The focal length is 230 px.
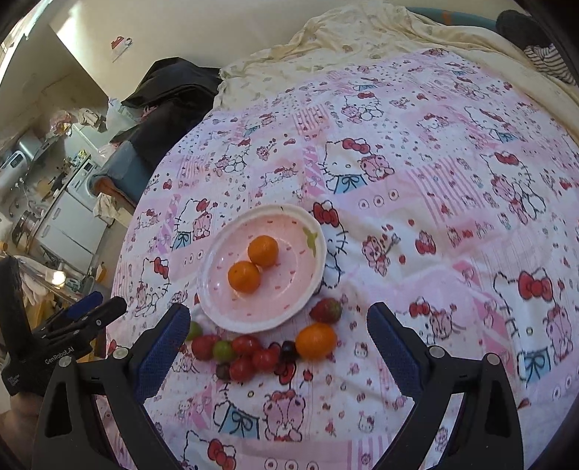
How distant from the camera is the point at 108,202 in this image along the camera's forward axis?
0.731 metres

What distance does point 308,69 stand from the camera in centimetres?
78.4

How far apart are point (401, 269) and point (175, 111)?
3.565 ft

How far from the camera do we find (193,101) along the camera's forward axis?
0.963m

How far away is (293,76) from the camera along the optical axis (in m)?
0.785

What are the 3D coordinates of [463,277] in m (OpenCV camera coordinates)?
(0.190, 0.044, 0.193)

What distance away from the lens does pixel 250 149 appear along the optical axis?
1.682 ft

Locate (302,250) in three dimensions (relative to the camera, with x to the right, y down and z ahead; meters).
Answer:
(0.017, 0.022, 0.317)

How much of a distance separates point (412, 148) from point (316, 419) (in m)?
0.389

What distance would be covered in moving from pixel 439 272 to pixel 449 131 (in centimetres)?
26.3

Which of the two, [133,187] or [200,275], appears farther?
[133,187]

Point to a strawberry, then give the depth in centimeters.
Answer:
[326,310], 22.9 centimeters

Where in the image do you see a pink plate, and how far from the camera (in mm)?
(310, 288), 259 mm

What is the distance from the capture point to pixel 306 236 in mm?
317

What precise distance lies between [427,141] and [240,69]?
4.309 feet

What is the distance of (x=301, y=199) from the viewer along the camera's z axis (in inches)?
13.54

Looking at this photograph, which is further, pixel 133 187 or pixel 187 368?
pixel 133 187

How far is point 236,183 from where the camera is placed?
46.1 centimetres

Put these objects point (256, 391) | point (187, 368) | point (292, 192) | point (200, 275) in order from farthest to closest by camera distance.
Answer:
point (292, 192), point (200, 275), point (187, 368), point (256, 391)
